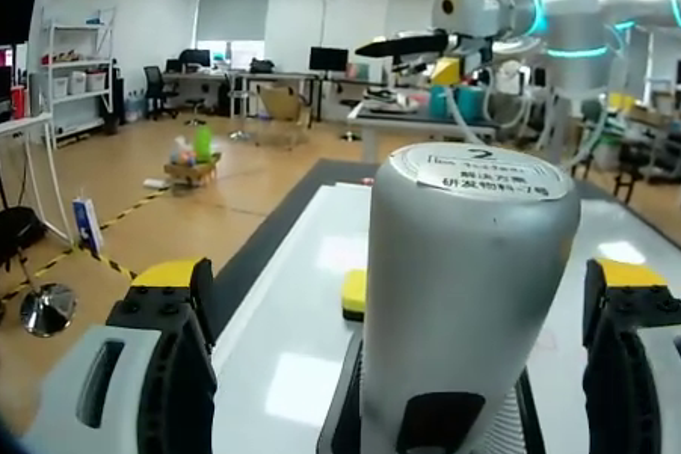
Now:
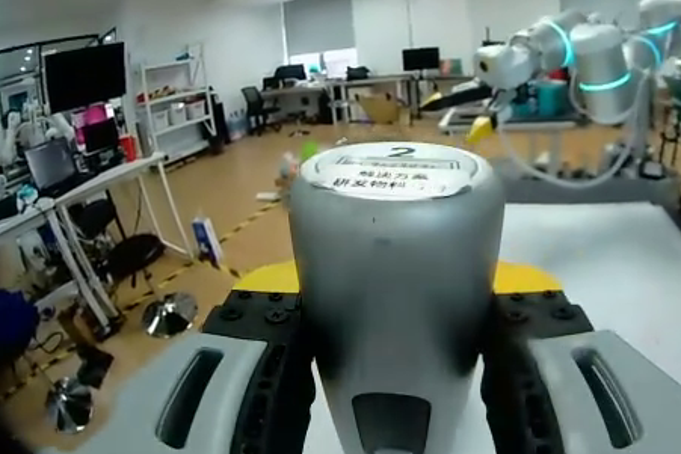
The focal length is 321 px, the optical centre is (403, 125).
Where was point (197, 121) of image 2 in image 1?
[95, 94]
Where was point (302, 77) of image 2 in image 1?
[206, 64]
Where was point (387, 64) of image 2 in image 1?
[293, 61]
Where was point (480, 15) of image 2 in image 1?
[396, 24]
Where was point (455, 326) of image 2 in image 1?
on the gripper
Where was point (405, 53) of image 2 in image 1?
[313, 51]
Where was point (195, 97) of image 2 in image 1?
[98, 68]
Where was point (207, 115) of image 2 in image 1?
[106, 89]
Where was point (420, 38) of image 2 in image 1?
[331, 38]
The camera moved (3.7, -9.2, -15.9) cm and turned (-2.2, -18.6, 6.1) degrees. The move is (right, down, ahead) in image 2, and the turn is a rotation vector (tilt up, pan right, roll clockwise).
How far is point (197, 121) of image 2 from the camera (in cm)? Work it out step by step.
In image 1: (95, 94)
Lens distortion: too large to triangulate
Depth by eye ≈ 399.8 cm
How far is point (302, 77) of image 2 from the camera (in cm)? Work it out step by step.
In image 1: (206, 64)
Lens distortion: too large to triangulate
Depth by eye ≈ 562.3 cm
